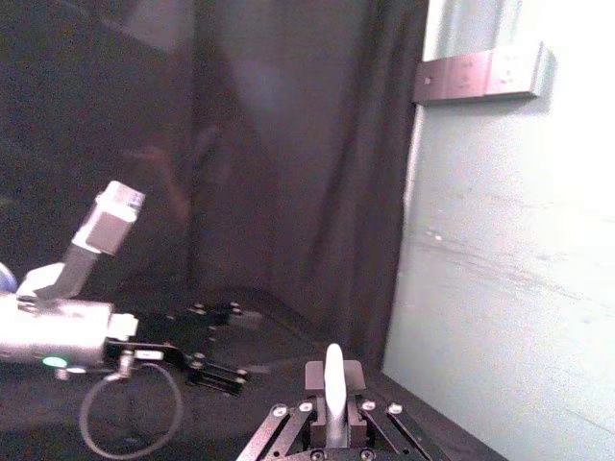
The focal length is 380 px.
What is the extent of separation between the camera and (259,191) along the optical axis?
0.822 m

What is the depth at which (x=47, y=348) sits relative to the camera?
12.41 inches

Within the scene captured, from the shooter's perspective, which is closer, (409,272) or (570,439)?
(570,439)

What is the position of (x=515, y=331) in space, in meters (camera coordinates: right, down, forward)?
(0.394, 0.190, 0.709)

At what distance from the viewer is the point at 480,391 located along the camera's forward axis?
766 mm

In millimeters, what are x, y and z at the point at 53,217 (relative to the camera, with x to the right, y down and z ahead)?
(-454, -25, 672)

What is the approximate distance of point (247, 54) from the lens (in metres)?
0.739

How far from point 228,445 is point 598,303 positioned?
1.969ft

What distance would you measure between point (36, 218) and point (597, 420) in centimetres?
100.4

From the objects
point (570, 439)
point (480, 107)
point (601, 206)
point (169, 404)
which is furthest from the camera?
point (480, 107)

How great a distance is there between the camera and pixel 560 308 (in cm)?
64.8

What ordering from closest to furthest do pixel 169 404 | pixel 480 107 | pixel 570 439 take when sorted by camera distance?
pixel 169 404, pixel 570 439, pixel 480 107

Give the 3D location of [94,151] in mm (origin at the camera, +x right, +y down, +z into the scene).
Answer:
(-381, -144, 674)

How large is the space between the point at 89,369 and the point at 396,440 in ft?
1.101

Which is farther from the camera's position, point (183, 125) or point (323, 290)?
point (323, 290)

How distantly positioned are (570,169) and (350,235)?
44.6 centimetres

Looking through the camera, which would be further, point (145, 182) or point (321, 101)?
point (321, 101)

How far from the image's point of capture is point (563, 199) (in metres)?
0.639

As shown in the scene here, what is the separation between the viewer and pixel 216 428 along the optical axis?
0.417m

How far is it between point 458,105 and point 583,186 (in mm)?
292

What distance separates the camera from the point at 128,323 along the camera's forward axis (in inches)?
14.04

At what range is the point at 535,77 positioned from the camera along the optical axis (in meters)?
0.641

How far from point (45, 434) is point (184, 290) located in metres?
0.434
